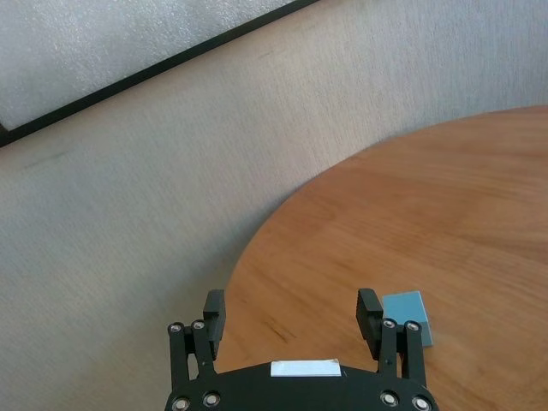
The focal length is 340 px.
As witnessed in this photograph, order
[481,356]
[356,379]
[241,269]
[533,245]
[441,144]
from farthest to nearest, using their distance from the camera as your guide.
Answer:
1. [441,144]
2. [241,269]
3. [533,245]
4. [481,356]
5. [356,379]

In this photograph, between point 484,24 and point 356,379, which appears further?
point 484,24

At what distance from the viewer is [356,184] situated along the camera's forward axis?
0.490m

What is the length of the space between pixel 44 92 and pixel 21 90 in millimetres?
21

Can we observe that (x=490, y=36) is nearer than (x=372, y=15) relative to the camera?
No

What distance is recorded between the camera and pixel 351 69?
1.685 ft

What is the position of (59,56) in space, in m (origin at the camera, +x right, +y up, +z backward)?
(-0.231, 0.167, -0.366)

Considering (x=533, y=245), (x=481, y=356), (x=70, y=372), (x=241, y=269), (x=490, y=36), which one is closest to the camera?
(x=481, y=356)

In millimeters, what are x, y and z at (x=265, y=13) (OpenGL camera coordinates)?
(-5, 248, -423)

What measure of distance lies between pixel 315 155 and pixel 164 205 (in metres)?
0.248

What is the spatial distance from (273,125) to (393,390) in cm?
44.3

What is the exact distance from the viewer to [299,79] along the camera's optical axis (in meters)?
0.490

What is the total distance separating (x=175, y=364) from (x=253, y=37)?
1.412 feet

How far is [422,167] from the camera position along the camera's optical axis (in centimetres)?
46.1

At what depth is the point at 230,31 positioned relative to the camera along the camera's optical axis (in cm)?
41.4

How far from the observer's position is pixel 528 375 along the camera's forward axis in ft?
0.719

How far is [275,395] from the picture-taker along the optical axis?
0.318 ft

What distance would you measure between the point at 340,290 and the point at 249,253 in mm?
150

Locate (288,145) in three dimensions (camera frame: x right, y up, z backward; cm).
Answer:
(2.9, 9.8, -52.4)

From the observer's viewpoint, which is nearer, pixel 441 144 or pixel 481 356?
pixel 481 356

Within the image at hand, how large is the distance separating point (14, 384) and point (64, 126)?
405 millimetres

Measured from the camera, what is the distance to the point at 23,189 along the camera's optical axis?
414 millimetres

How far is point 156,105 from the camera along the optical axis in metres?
0.435
